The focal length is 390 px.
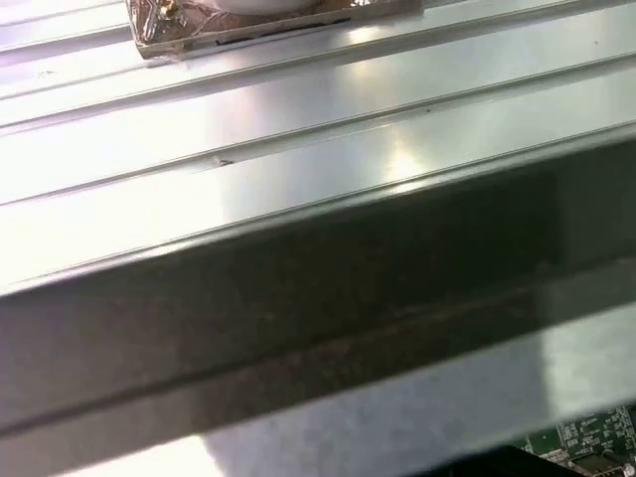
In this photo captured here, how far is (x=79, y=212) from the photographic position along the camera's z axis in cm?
19.2

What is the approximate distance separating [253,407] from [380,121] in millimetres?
157

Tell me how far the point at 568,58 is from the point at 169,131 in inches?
9.11

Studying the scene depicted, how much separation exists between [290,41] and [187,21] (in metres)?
0.055

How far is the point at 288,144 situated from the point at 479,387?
14.9 centimetres

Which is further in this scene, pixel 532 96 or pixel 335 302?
pixel 532 96

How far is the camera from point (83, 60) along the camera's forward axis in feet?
0.681

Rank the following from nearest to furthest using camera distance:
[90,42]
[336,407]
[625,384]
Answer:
[336,407] → [625,384] → [90,42]

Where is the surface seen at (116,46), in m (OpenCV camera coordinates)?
(-0.108, -0.106, 0.209)

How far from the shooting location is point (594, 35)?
0.231 m

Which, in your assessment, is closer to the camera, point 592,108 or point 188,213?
point 188,213

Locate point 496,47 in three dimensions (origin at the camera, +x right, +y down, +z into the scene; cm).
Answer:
(10.3, -11.3, 22.5)

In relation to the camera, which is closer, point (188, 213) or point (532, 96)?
point (188, 213)

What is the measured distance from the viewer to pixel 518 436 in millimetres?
177

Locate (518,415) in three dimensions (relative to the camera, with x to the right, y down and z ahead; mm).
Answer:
(89, 77, 173)

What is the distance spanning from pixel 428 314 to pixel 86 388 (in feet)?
0.468

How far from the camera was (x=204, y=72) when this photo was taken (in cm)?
21.2

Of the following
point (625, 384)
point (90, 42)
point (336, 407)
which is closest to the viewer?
point (336, 407)

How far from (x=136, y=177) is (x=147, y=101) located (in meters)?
0.043

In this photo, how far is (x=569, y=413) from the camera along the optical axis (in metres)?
0.179

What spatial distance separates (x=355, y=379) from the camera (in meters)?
0.162

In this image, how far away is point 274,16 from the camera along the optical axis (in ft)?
0.685

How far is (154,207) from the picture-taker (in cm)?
19.4
